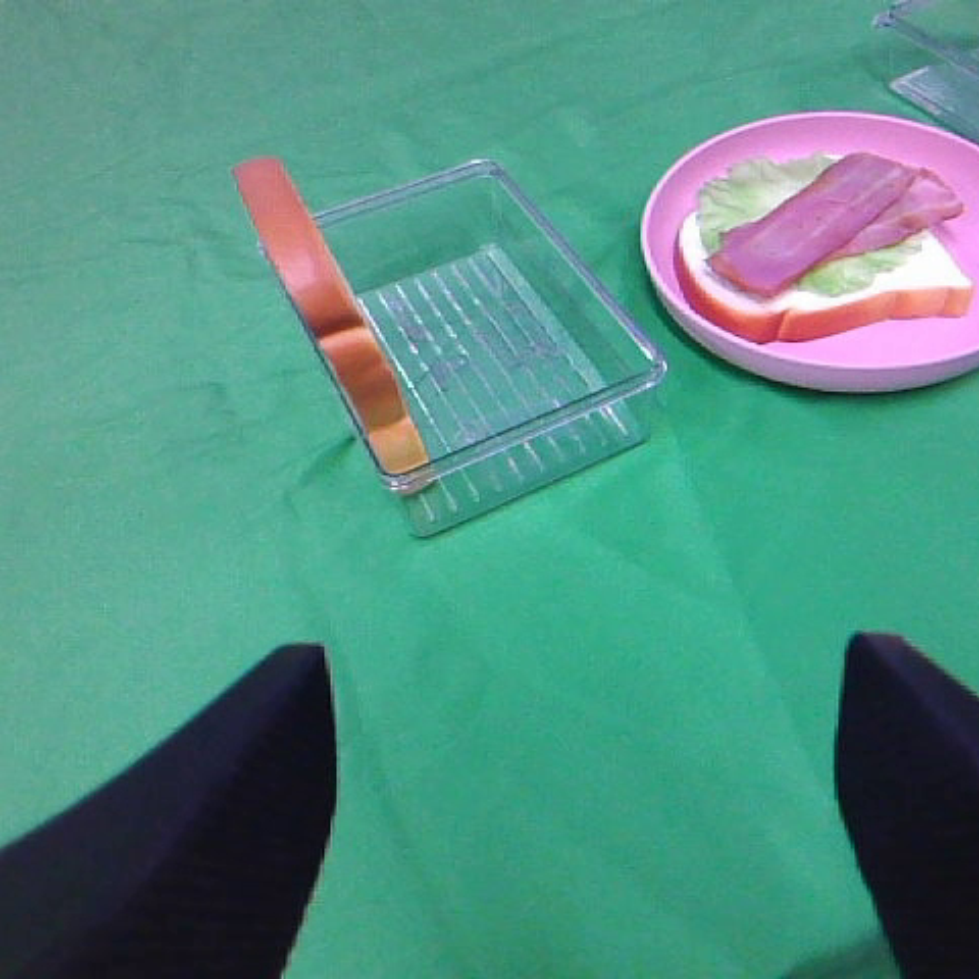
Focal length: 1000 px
### To make the centring error on the sandwich worse, should the camera be rotated left or right?
left

### If someone wants to set a spoon beside the bacon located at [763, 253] on the side opposite the gripper, which side, left or right, in the camera's view should they use?
right

